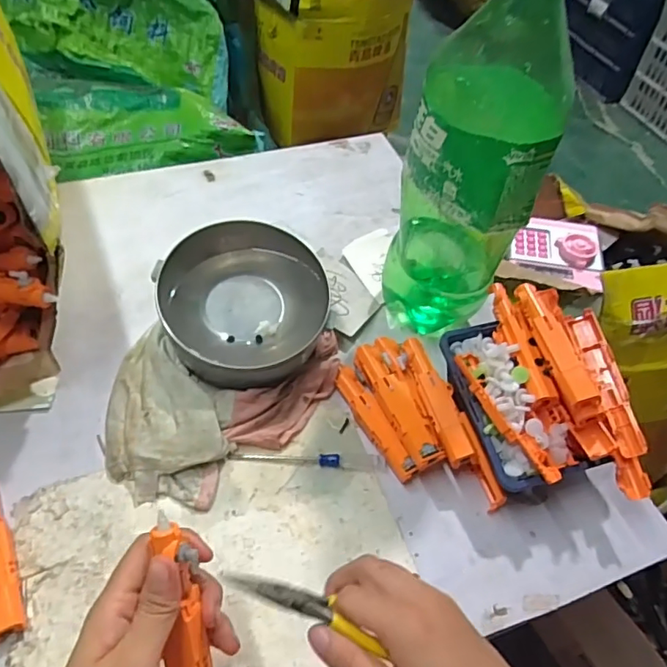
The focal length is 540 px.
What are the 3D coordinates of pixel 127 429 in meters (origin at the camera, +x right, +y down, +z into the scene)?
(-0.167, 0.078, 0.437)

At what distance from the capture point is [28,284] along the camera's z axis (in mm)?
385

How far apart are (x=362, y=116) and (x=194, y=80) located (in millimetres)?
361

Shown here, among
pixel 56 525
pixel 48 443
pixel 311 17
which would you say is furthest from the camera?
pixel 311 17

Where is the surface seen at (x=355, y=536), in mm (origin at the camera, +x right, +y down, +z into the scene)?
(17, 156, 409)

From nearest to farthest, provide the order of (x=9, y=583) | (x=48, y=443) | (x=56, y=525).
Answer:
(x=9, y=583), (x=56, y=525), (x=48, y=443)

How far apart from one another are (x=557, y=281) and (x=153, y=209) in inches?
17.58

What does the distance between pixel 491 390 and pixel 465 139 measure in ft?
0.617

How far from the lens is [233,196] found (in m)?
0.642

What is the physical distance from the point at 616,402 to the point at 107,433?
41.0 cm

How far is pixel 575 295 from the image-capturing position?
0.547 metres

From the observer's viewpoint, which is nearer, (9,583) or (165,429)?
(9,583)

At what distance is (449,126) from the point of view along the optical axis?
374 mm

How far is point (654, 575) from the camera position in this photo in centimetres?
102.3

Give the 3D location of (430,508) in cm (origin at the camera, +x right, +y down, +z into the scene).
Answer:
(7.8, 14.0, 42.6)

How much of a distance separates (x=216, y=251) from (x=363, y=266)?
0.173 meters

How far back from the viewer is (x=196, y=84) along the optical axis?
3.025 feet

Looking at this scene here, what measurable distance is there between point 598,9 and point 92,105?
1.773 m

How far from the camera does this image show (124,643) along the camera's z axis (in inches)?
10.07

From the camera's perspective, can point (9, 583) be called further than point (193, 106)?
No

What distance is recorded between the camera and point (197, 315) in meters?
0.468

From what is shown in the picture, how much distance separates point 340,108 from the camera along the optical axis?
3.658 feet
